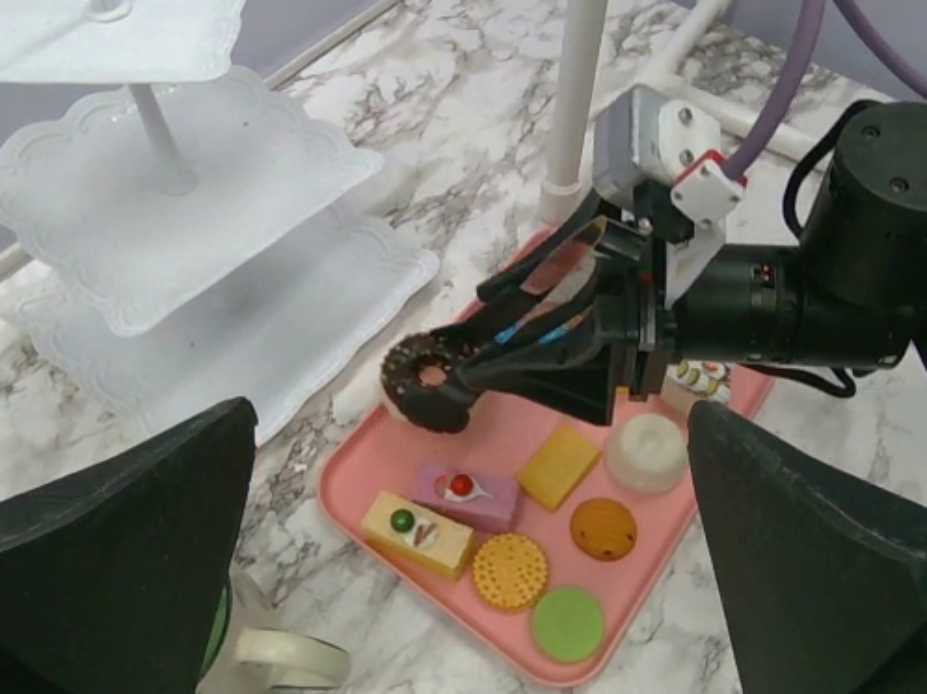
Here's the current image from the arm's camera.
Which direction, left or right, would a camera pan that heads toward the beige mug at 250,659?

left

As seen from the camera, a string stretched from the gripper to the beige mug at 250,659 would run in which direction, left or right?

left

